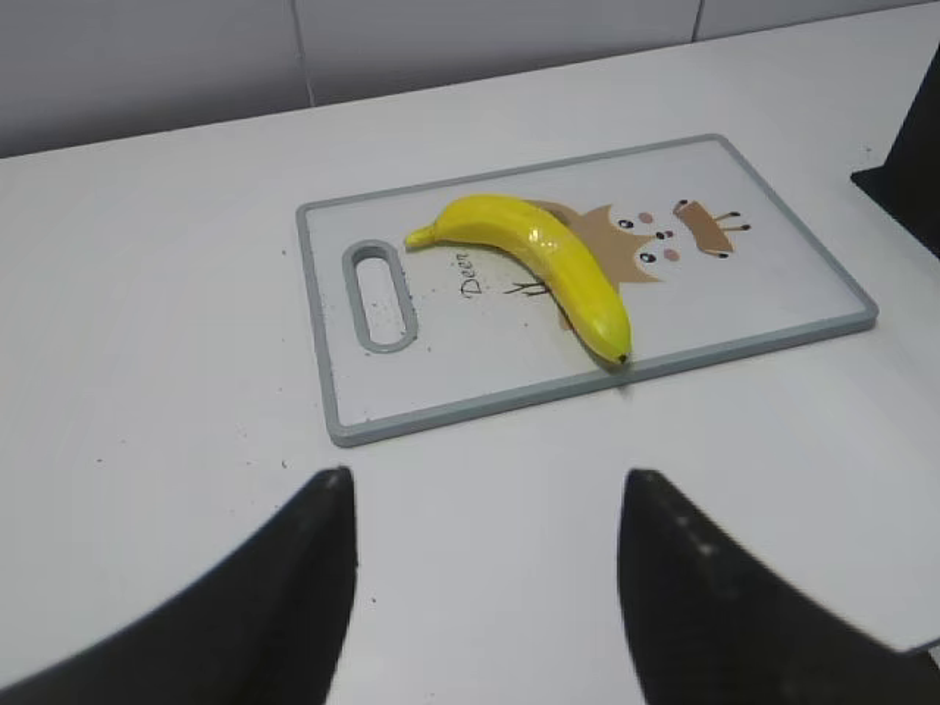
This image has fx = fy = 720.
Side offset from my fingertips to the board at 691,345? I need it in meters.
Answer: 0.132 metres to the right
how far ahead along the gripper direction is the board at 691,345
I need it in meters.
Answer: 0.314 metres
